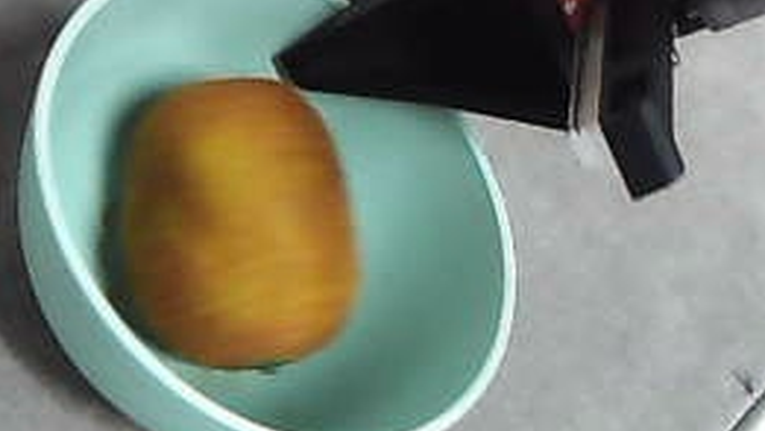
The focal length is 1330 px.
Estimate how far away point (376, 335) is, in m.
0.331
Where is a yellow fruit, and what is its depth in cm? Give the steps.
Position in the image: (235, 200)
Edge pixels: (214, 84), (255, 365)
Size in the image = sqrt((255 - 214)^2 + (365 - 84)^2) = 284 px
Actual size ≈ 6.6 cm
Depth = focal length * actual size / size in the image = 1330 * 6.6 / 284 = 30.9 cm
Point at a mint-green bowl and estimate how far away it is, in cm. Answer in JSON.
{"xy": [417, 356], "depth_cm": 31.8}
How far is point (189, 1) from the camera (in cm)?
31.4
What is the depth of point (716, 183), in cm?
45.5
